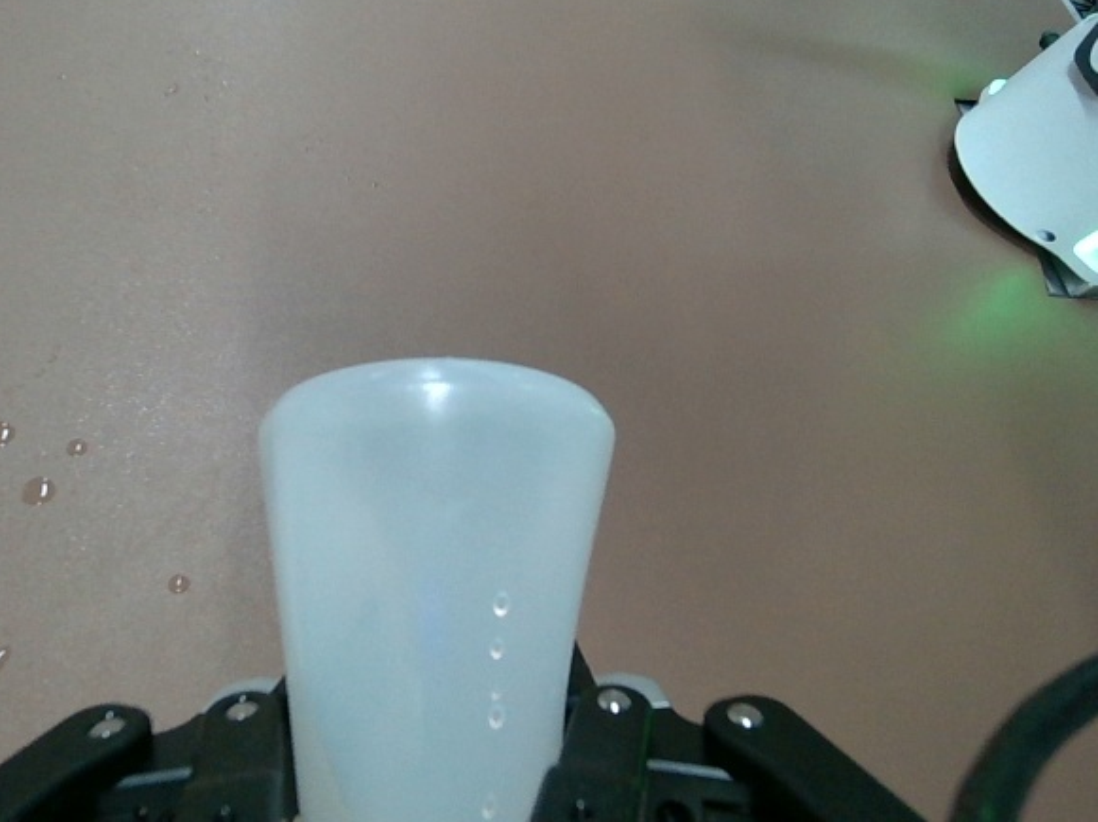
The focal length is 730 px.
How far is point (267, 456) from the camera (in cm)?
14.9
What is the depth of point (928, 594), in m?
0.366
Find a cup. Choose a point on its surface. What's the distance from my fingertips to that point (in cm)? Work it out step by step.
Where the fingertips would meet: pixel (449, 637), depth ≈ 16.4 cm
Cup: pixel (437, 486), depth ≈ 12.5 cm
Forward = object depth − fingertip depth = 12.5 − 16.4 = -3.9 cm
Right of the fingertips ≈ 0.1 cm
Down from the fingertips ≈ -4.0 cm
Distance = √(forward² + right² + down²) = √((-3.9)² + 0.1² + (-4.0)²) = 5.6 cm
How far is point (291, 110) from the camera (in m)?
0.410
